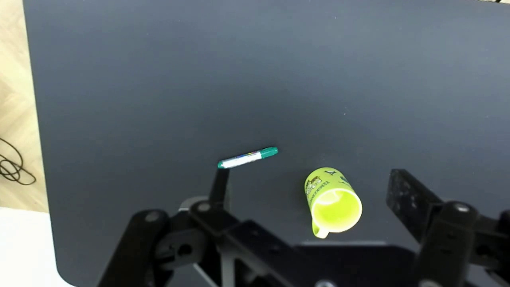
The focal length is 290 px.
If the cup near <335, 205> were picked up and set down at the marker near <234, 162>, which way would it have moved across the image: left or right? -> left
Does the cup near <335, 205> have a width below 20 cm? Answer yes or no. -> yes
